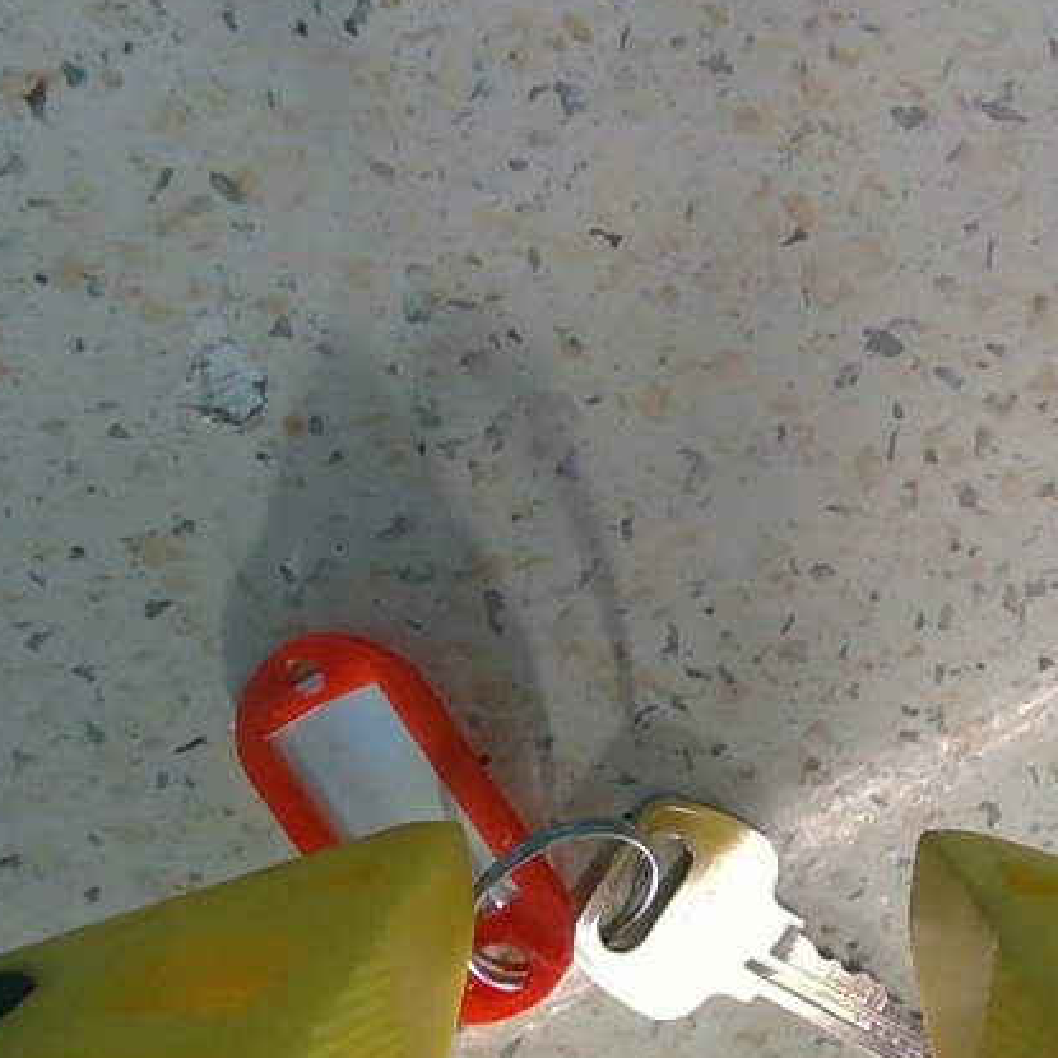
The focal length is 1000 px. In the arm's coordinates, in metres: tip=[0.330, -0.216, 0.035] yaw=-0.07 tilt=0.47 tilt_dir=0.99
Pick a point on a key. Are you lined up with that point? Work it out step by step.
Key: at (717, 936)
Spot straight below the gripper: (642, 798)
Error right in the image ≈ 0.009 m
Error up in the image ≈ -0.017 m
Image right, in the arm's axes = (cos(yaw), sin(yaw)) = (cos(-0.07), sin(-0.07)) = (0.998, -0.070)
Image up, in the arm's axes = (-sin(yaw), cos(yaw)) = (0.070, 0.998)
Move = error right · image right + error up · image up = 0.009 · (0.998, -0.070) + (-0.017) · (0.070, 0.998) = (0.008, -0.018) m
Target = tip + move = (0.330, -0.216) + (0.008, -0.018) = (0.338, -0.234) m
Length of the move = √(0.008² + (-0.018)²) = 0.01970 m
Lined up (within 0.02 m)? 0.01970 < 0.02, so yes
